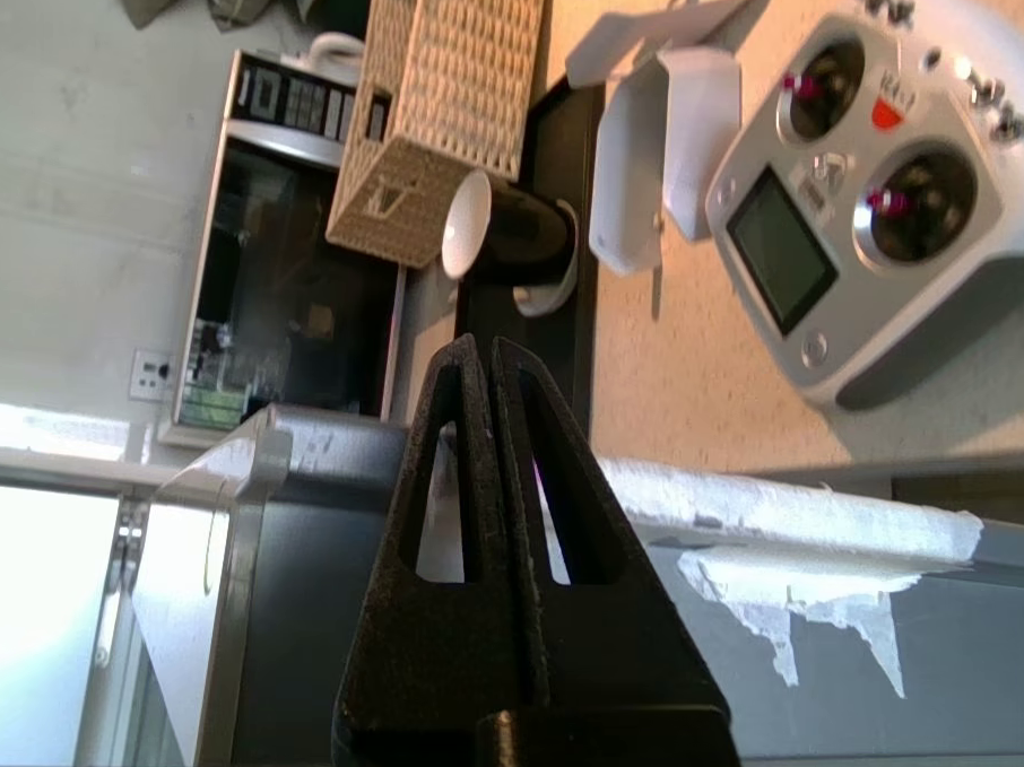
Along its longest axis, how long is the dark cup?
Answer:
It's 11.4 cm long.
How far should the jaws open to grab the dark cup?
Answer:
Looks like 8.1 cm.
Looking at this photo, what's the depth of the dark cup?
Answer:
Somewhere near 60.5 cm.
